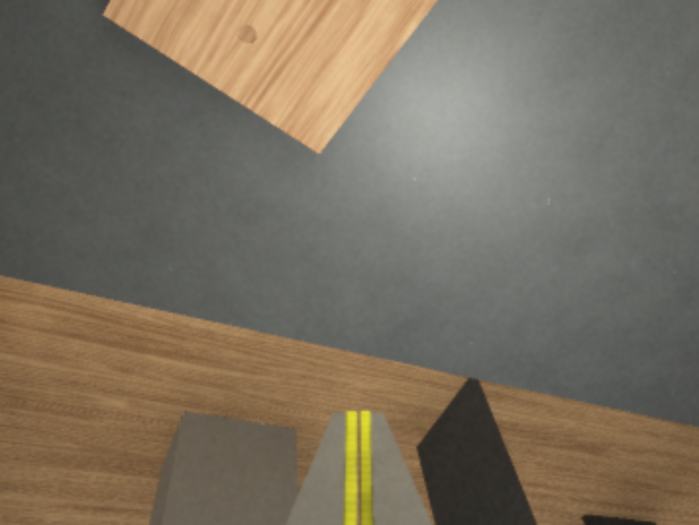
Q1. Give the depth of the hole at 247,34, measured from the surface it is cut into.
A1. 0.4 centimetres.

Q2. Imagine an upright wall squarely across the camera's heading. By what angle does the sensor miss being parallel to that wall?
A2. 53°.

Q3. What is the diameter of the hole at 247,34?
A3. 1.3 centimetres.

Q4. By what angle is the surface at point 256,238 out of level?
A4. 0°.

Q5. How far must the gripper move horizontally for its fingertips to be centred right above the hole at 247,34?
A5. 4.6 centimetres.

